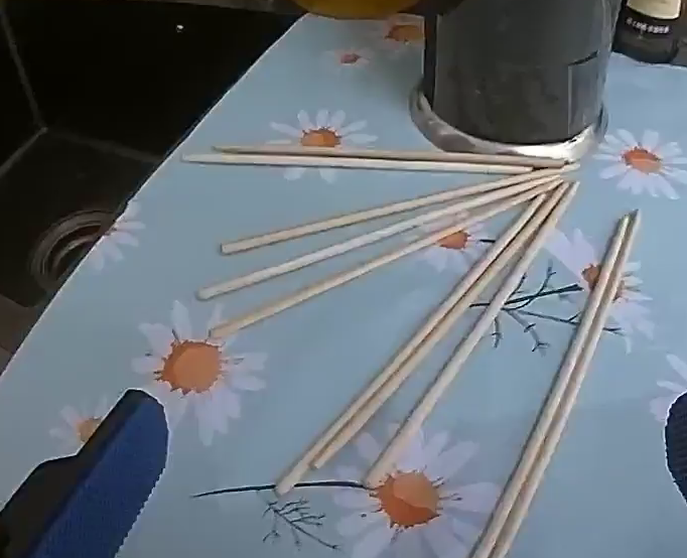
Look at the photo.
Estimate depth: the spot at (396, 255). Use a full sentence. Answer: From where the picture was taken, the spot at (396, 255) is about 291 mm away.
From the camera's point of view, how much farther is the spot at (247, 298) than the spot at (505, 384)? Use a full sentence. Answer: The depth of the spot at (247, 298) exceeds that of the spot at (505, 384) by 38 mm.
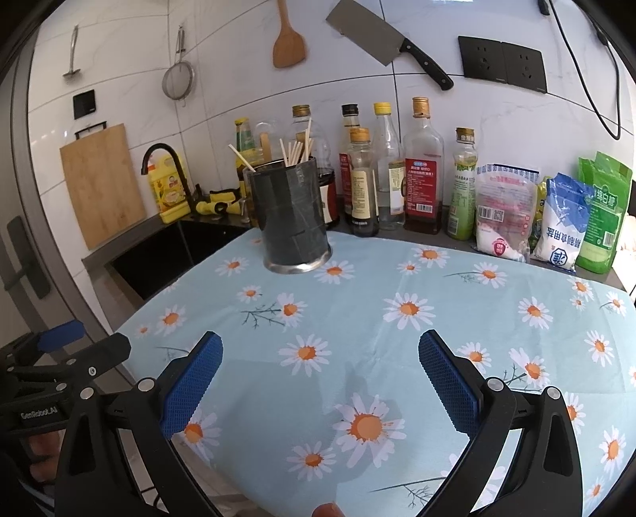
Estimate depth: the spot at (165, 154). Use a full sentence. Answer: From where the picture was taken, the spot at (165, 154) is about 692 mm away.
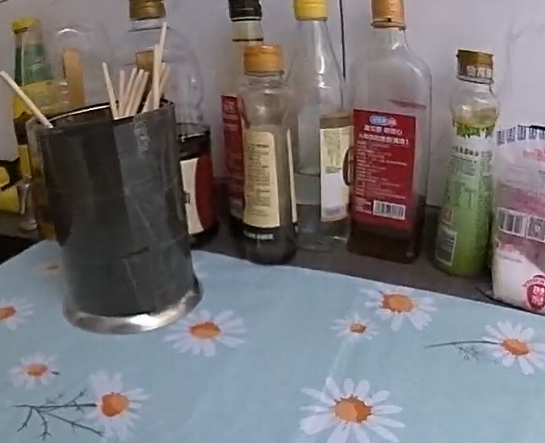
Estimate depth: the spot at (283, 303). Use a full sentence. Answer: From where the picture was taken, the spot at (283, 303) is about 407 mm away.
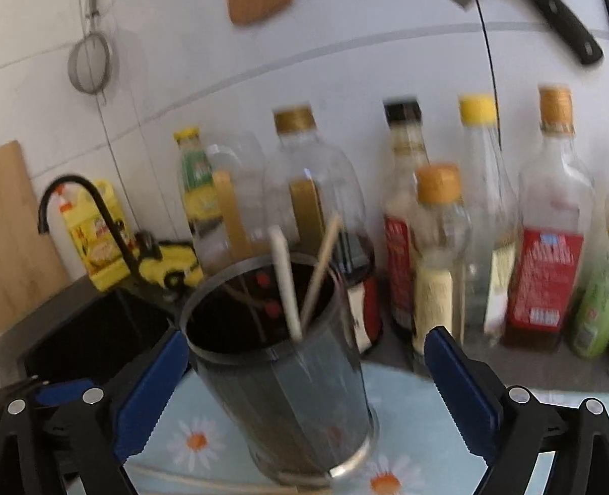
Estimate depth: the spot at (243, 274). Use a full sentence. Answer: From where the picture was taken, the spot at (243, 274) is about 225 mm away.
